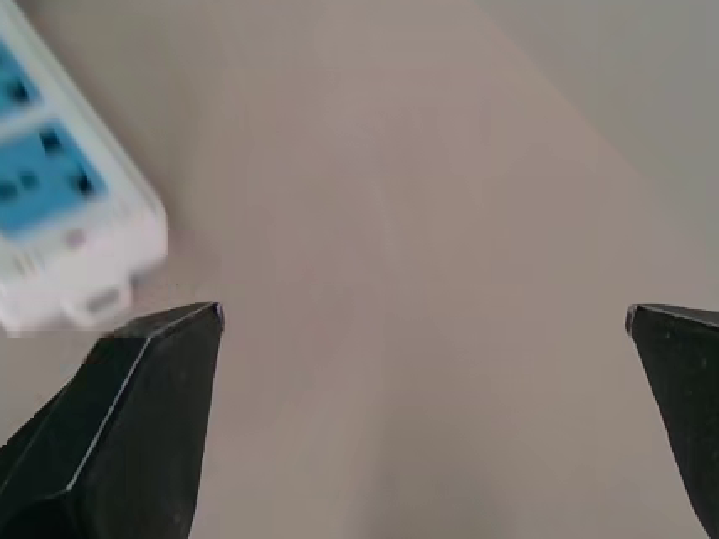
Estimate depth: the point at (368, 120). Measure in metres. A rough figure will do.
Approximately 0.29 metres.
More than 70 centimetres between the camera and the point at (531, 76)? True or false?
False.
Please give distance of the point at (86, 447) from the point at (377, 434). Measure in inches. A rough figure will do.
I get 7 inches.
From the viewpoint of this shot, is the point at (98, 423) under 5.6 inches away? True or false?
True.
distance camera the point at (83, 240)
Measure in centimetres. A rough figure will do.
Its depth is about 20 centimetres.
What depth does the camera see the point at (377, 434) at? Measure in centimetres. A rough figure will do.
I'd estimate 22 centimetres.
